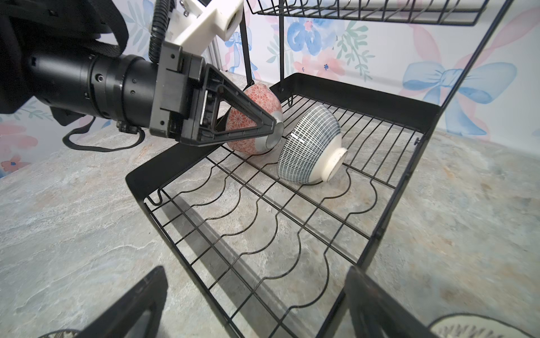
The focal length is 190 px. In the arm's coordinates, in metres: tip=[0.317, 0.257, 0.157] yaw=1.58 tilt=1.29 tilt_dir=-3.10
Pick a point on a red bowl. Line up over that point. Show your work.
Red bowl: at (241, 121)
Going straight down, the gripper lands at: (272, 334)
Error right in the picture ~ -0.032 m
Error up in the picture ~ 0.216 m
Picture right, in the arm's axes = (cos(yaw), sin(yaw)) = (cos(1.58), sin(1.58)) = (-0.009, 1.000)
Picture up, in the arm's axes = (-sin(yaw), cos(yaw)) = (-1.000, -0.009)
Move = error right * picture right + error up * picture up = -0.032 * (-0.009, 1.000) + 0.216 * (-1.000, -0.009) = (-0.216, -0.034) m
Target = tip + move = (0.317, 0.257) + (-0.216, -0.034) = (0.101, 0.223) m
Length of the move = sqrt((-0.216)**2 + (-0.034)**2) = 0.219 m
Lined up already (within 0.02 m)? 0.219 >= 0.02, so no
